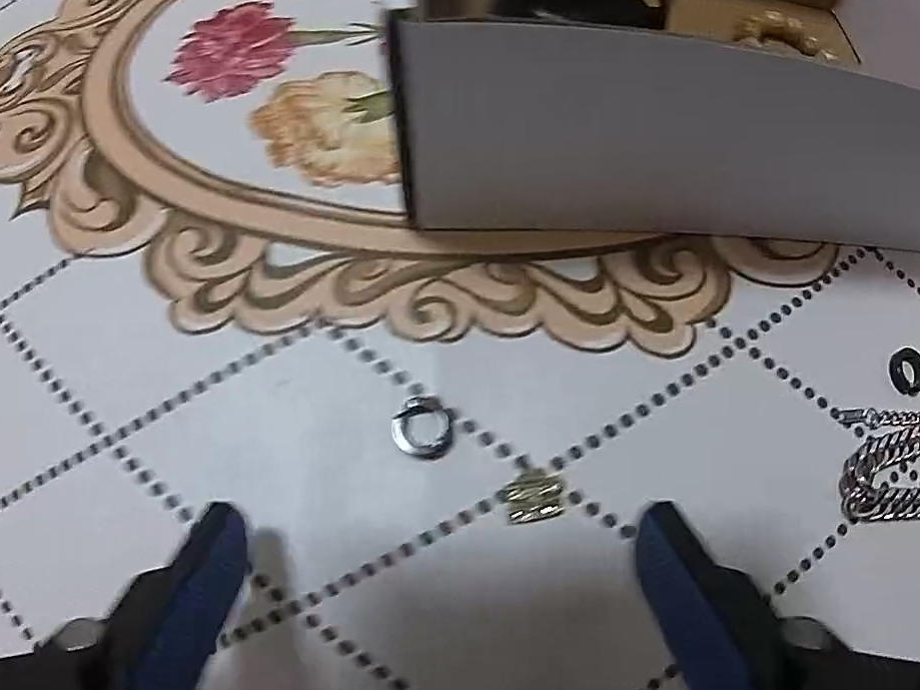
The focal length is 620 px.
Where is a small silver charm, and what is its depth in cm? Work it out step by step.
Position in the image: (420, 406)
Edge pixels: (422, 396), (422, 459)
Span in the image = 459 − 396 = 63 px
Physical span ≈ 1.5 cm
Depth = focal length × physical span / span in the image = 620 × 1.5 / 63 = 14.8 cm
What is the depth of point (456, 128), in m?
0.117
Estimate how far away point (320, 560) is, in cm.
13.0
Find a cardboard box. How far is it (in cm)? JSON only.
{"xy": [521, 121], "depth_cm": 11.5}
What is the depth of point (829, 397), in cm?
14.1
